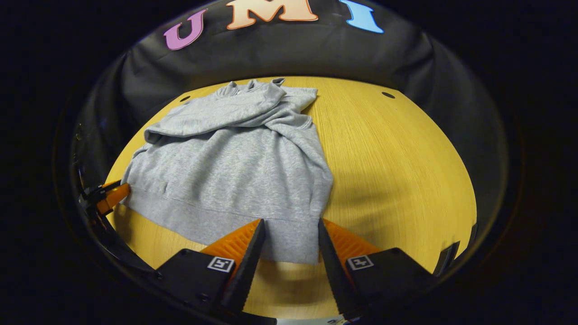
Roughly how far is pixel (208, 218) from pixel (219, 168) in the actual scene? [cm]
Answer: 8.4 centimetres
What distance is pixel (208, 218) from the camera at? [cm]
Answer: 14.2 centimetres
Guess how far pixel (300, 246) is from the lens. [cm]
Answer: 12.5 centimetres
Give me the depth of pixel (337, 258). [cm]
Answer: 7.4 centimetres
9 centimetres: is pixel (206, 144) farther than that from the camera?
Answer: yes
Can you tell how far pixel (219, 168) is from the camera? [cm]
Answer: 19.4 centimetres
